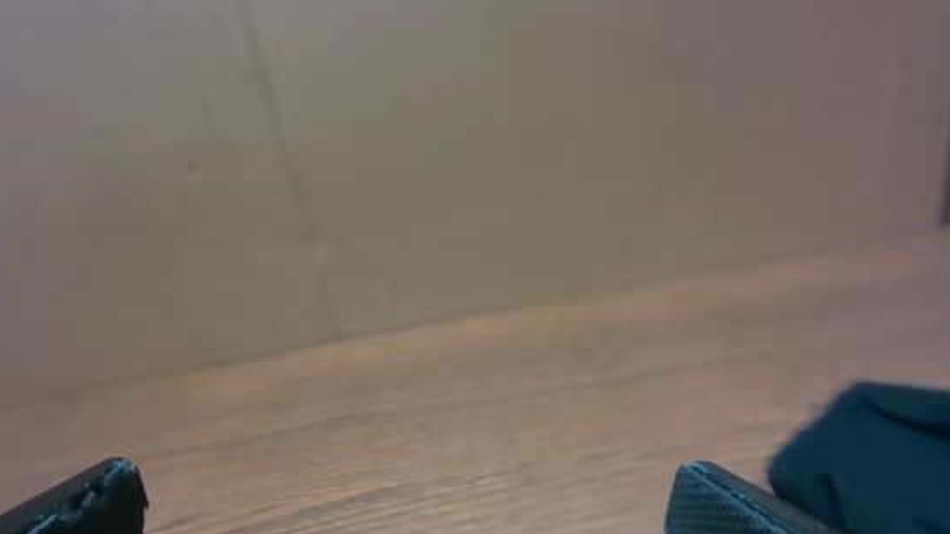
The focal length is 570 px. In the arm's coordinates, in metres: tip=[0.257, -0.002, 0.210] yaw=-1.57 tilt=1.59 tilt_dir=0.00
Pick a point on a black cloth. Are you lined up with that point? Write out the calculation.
Black cloth: pixel (869, 468)
Going straight down, the gripper lands: below the picture
Error right in the picture ≈ 0.231 m
Error up in the picture ≈ 0.187 m
Picture right, in the arm's axes = (cos(yaw), sin(yaw)) = (cos(-1.57), sin(-1.57)) = (0.001, -1.000)
Picture up, in the arm's axes = (-sin(yaw), cos(yaw)) = (1.000, 0.001)
Move = error right × picture right + error up × picture up = 0.231 × (0.001, -1.000) + 0.187 × (1.000, 0.001) = (0.187, -0.231) m
Target = tip + move = (0.257, -0.002) + (0.187, -0.231) = (0.444, -0.233) m
Length of the move = √(0.187² + (-0.231)²) = 0.297 m
Lined up (within 0.02 m)? 0.297 ≥ 0.02, so no
